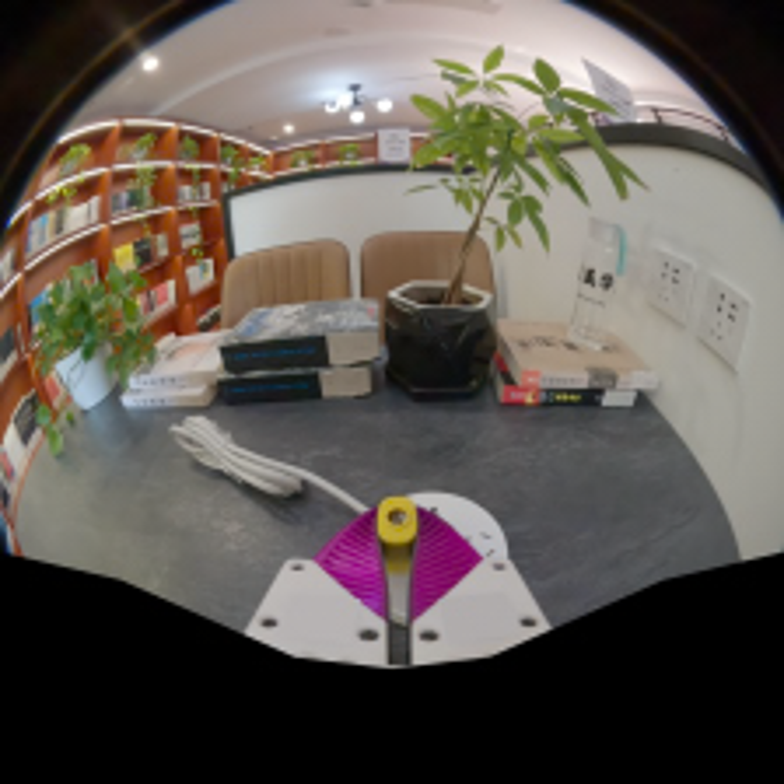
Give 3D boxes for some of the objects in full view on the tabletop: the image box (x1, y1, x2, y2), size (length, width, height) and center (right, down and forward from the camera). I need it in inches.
white coiled cable: [168, 416, 368, 514], [8.8, 1.4, 1.7], [-5.2, 2.8, 10.0] in

